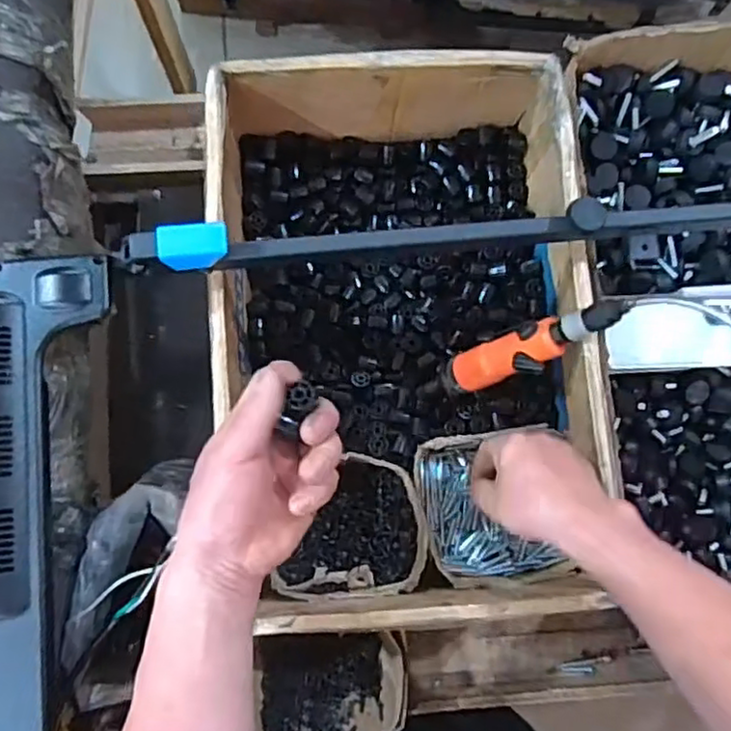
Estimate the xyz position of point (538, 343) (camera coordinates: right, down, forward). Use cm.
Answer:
(15.8, -2.0, 60.7)

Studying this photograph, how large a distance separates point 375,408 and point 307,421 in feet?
0.875

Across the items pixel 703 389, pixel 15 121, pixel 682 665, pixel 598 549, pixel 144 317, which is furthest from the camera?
pixel 144 317

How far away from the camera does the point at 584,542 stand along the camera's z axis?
1.585 ft

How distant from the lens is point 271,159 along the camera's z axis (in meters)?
0.736

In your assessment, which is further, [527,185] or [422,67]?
[527,185]

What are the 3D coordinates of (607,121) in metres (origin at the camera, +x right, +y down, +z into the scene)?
(0.276, -0.280, 0.760)

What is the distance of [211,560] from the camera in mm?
440

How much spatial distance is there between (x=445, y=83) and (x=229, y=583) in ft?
1.735

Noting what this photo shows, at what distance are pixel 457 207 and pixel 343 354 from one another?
0.213 metres

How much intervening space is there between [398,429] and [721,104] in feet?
1.715

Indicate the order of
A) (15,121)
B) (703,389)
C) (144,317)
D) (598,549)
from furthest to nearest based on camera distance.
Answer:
1. (144,317)
2. (703,389)
3. (15,121)
4. (598,549)

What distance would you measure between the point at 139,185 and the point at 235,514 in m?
0.509

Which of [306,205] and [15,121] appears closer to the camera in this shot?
[15,121]

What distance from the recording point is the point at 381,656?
72.9 centimetres

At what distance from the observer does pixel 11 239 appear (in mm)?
594

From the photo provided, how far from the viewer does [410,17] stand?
4.978 feet

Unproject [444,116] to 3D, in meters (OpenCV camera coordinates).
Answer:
(0.089, -0.282, 0.751)

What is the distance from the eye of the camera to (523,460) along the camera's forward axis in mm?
550

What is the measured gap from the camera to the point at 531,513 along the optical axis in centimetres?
52.6

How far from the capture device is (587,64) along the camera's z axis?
28.16 inches

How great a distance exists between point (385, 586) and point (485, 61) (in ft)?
1.736
